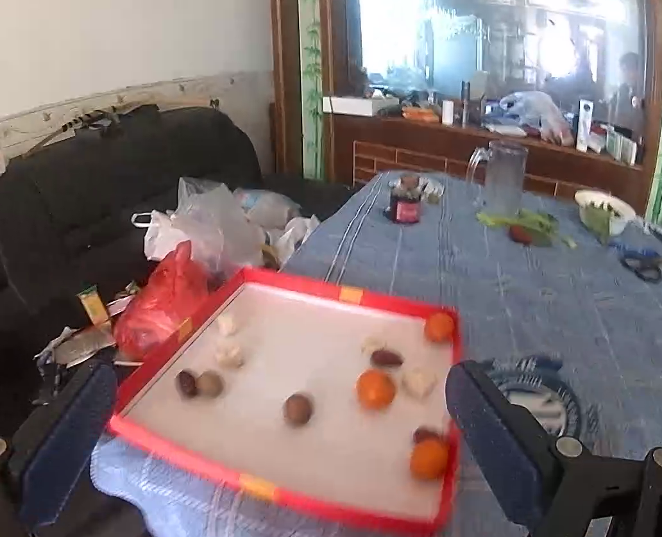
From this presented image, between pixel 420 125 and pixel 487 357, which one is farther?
pixel 420 125

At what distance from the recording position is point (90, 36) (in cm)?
98.3

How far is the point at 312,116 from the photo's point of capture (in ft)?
5.474

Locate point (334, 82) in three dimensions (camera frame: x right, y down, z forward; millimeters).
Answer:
(28, -725, 1438)

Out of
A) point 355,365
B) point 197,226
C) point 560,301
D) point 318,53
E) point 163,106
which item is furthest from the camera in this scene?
point 318,53

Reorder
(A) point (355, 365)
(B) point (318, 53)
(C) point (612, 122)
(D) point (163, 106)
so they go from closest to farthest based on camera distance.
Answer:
(A) point (355, 365) < (C) point (612, 122) < (D) point (163, 106) < (B) point (318, 53)

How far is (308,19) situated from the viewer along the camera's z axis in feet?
4.693

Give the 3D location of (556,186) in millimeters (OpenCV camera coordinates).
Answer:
(732, -250, 1107)

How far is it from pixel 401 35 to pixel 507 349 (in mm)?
1422

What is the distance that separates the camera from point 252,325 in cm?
41.1

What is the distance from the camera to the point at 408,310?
0.437m

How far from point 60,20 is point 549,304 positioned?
58.22 inches

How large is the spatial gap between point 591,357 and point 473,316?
0.160m

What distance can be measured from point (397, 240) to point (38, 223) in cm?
87.8

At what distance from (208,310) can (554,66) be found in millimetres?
1354

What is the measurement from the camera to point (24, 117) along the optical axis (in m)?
0.881

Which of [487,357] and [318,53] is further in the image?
[318,53]

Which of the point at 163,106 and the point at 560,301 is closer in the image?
the point at 560,301

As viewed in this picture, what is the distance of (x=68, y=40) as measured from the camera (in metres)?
0.922

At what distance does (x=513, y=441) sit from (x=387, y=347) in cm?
33.0

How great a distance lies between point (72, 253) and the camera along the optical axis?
893 millimetres

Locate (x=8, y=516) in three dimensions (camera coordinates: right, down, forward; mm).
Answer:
(-52, 44, 40)

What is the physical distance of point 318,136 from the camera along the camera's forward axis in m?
1.707
